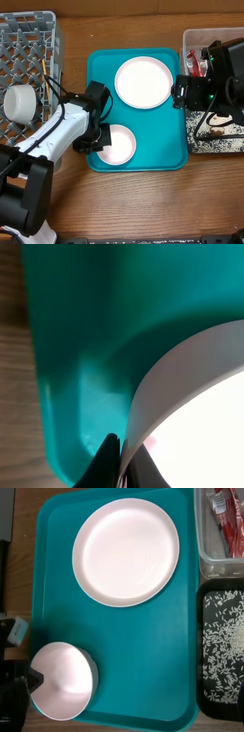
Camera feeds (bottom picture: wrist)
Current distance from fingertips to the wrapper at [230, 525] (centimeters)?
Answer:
31.6
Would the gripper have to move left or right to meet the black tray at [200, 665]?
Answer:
right
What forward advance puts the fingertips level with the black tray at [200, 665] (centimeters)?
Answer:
19.3
